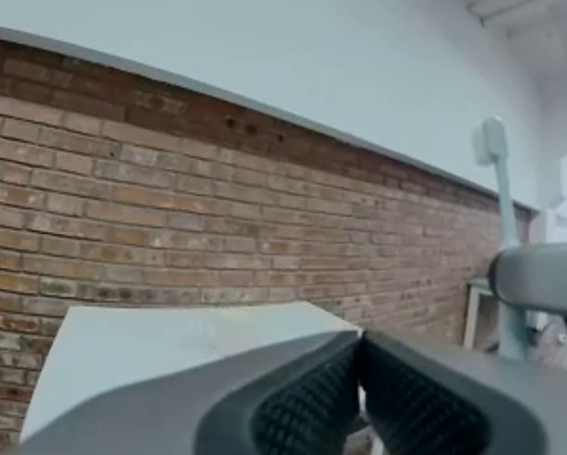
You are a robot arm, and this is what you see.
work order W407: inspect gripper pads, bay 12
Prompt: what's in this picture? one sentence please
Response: a robot gripper's dark fingers are in front of a white surface by a brick wall, with a pale blue toothbrush standing upright on the right.

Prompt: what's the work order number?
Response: W407

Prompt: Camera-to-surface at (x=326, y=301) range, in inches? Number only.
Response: 45.5

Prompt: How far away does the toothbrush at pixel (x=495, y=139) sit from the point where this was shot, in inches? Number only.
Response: 4.1

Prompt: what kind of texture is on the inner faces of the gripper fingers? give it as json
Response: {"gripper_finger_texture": "dark crosshatched grid"}

